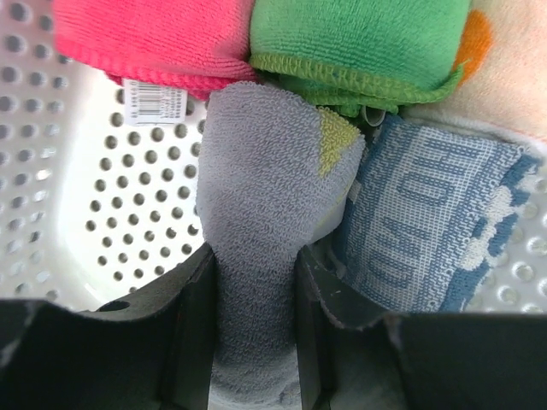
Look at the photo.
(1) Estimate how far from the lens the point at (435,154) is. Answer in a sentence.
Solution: It's 12.2 cm away.
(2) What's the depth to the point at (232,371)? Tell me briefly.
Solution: Around 12.5 cm.
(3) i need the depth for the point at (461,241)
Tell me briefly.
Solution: 12.1 cm.
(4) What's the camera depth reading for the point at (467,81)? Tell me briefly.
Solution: Looks like 11.6 cm.
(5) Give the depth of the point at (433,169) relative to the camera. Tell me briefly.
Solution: About 12.3 cm.
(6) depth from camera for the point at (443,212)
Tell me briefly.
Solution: Around 12.2 cm.
